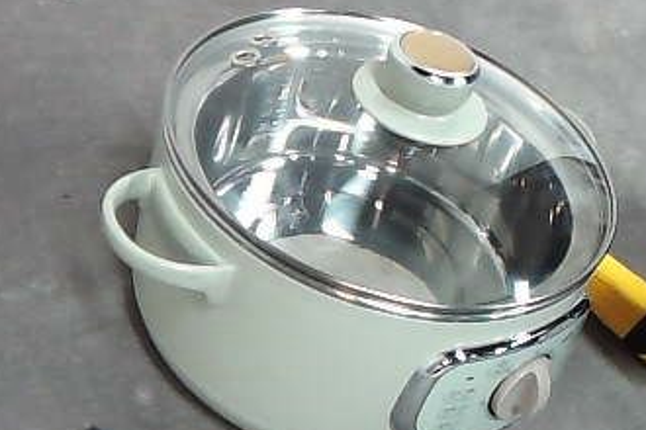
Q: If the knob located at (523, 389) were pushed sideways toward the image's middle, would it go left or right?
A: left
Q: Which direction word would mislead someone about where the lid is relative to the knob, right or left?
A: right
